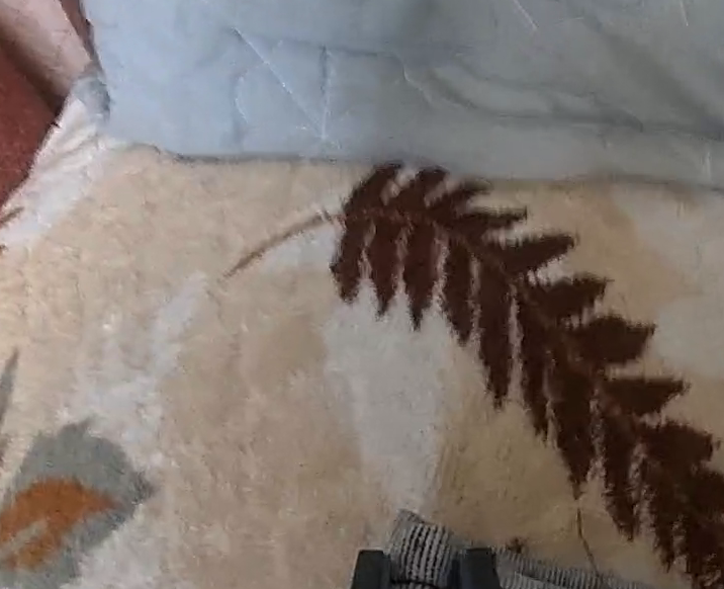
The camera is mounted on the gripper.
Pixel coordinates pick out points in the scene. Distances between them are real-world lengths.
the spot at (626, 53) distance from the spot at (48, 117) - 30.4 centimetres.
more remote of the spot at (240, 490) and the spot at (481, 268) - The spot at (481, 268).
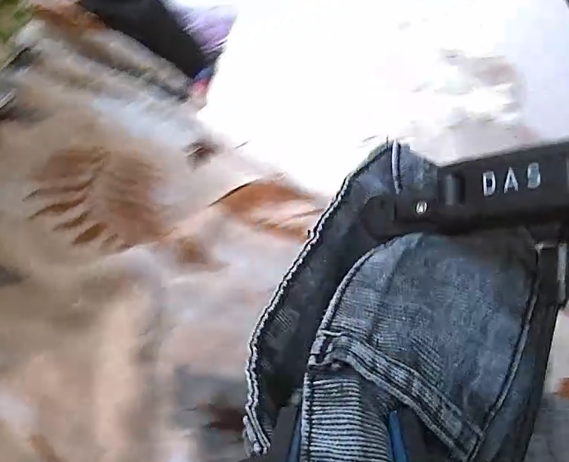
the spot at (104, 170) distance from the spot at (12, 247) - 12.4 centimetres.
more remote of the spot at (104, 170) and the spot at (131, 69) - The spot at (131, 69).
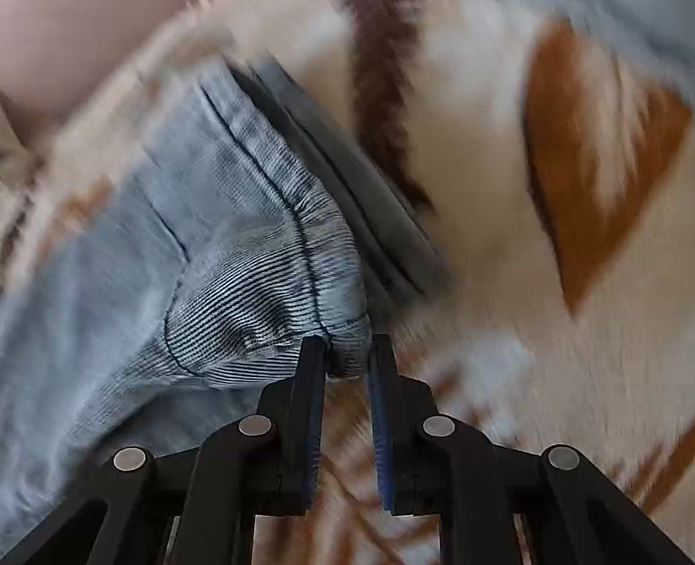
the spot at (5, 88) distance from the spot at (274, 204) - 50.2 centimetres.
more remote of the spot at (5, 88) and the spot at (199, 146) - The spot at (5, 88).
